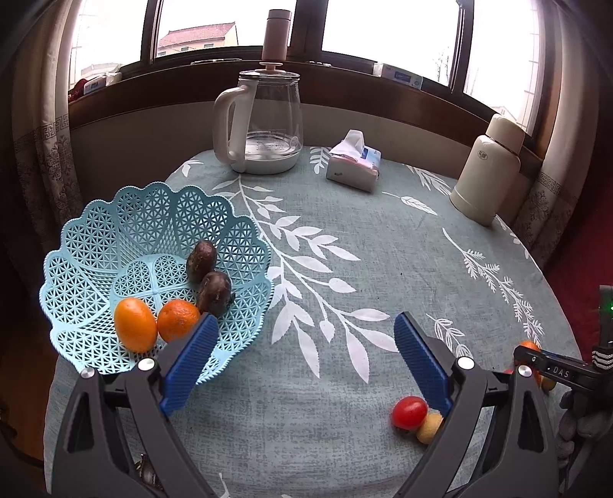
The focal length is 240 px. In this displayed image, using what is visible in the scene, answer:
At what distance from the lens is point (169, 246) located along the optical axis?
0.234 m

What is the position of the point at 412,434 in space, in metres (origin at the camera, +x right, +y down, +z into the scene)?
(0.088, 0.149, 0.133)

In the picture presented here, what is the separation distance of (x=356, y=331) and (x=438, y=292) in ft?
0.427

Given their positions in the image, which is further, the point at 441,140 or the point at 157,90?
the point at 441,140

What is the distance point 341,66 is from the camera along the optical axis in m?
0.550

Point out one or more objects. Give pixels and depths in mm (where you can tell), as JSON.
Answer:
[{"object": "tomato", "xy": [409, 412], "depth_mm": 132}, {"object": "blue lattice basket", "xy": [153, 199], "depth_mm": 223}, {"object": "tissue pack", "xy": [354, 165], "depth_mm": 393}, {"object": "glass kettle", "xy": [264, 126]}, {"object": "cream flask", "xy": [490, 169], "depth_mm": 348}]

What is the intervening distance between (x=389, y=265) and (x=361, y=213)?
101 millimetres

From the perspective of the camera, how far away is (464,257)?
0.312 meters

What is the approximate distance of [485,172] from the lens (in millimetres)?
361

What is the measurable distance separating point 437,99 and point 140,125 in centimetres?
88.8

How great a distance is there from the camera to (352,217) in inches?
13.17

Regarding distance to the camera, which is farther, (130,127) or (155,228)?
(130,127)

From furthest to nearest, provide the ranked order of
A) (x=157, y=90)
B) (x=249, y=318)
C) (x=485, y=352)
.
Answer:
(x=157, y=90)
(x=485, y=352)
(x=249, y=318)

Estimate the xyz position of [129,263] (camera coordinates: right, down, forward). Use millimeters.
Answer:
(-189, 14, 203)

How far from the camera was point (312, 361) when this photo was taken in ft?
0.598

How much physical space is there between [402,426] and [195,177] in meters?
0.430

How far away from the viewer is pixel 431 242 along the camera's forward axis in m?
0.325

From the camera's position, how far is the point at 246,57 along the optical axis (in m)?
0.501
